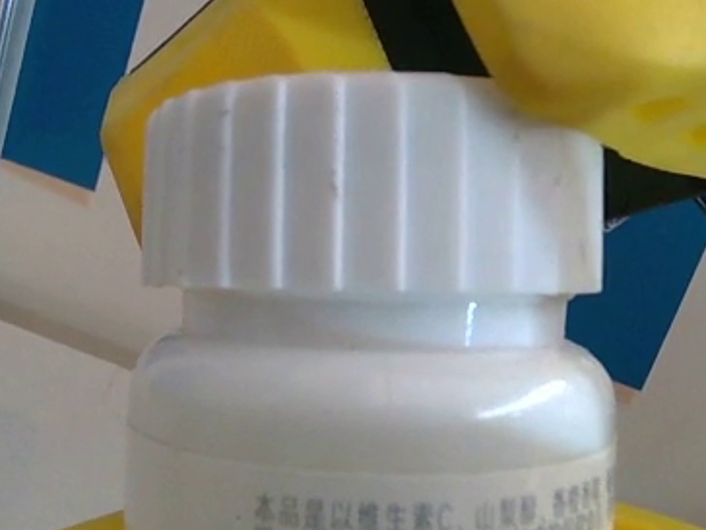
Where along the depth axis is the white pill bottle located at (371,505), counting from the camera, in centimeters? approx. 5.0 cm
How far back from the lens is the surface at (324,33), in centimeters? approx. 10.9 cm
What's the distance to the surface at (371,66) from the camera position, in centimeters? approx. 11.4 cm
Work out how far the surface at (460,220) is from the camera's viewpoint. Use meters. approx. 0.052 m
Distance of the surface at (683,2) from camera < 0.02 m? no
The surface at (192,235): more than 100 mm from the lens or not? no
